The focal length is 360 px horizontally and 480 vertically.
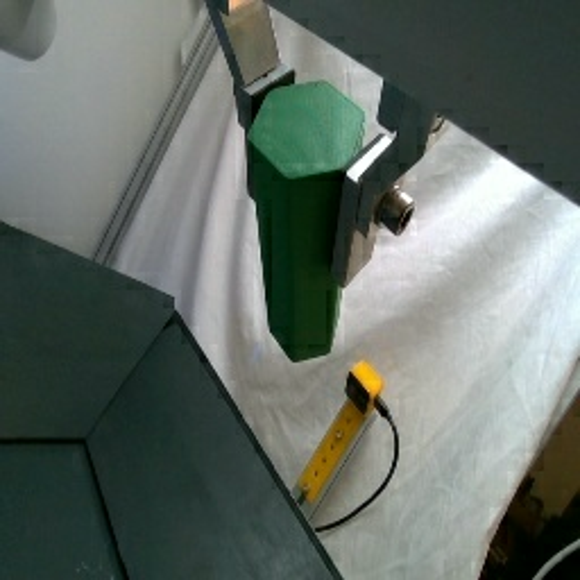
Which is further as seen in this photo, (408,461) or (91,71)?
(91,71)

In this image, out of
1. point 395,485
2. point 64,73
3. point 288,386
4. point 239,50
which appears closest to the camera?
point 239,50

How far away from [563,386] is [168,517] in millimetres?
485

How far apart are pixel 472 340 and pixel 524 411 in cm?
11.3

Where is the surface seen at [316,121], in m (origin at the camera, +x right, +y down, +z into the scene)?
(0.012, -0.045, 0.124)

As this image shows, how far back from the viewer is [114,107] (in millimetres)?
860

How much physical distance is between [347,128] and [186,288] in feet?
2.441

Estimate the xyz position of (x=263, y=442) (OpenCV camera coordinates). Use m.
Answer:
(-0.035, 0.203, 0.639)

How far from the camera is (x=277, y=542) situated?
45.2 centimetres

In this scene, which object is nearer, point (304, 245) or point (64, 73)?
point (304, 245)

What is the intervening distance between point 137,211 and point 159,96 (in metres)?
0.237

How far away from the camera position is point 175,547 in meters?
0.444

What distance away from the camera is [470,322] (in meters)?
0.502

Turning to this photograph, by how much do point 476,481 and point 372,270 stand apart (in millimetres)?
291

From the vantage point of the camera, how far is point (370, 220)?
4.45 inches

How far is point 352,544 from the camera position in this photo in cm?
50.5

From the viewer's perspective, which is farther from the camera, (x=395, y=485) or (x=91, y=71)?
(x=91, y=71)

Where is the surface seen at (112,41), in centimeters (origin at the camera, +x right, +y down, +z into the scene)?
(-38.9, -42.8, 79.9)

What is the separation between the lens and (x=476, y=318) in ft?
1.632

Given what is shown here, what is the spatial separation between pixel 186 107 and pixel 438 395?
81.5 centimetres

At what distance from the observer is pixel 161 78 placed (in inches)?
36.05

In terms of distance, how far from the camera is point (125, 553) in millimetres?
436

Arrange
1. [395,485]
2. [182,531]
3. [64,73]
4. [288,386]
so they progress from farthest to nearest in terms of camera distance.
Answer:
[64,73], [288,386], [395,485], [182,531]
